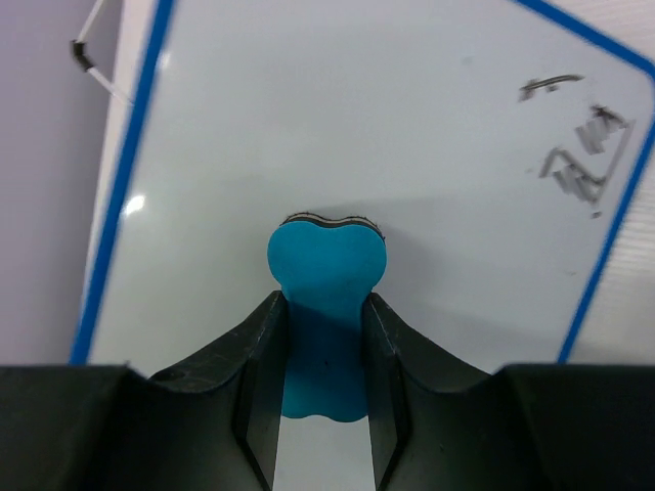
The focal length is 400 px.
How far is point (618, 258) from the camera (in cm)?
18.6
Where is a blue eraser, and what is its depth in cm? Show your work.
Pixel: (325, 268)
Edge pixels: (314, 414), (329, 218)
Size in pixels = √((329 − 314)² + (414 − 218)²) = 197 px
Physical size ≈ 6.8 cm
Depth = focal length × physical size / size in pixels = 400 × 6.8 / 197 = 13.8 cm
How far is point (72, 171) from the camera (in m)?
0.540
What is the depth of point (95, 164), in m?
0.561
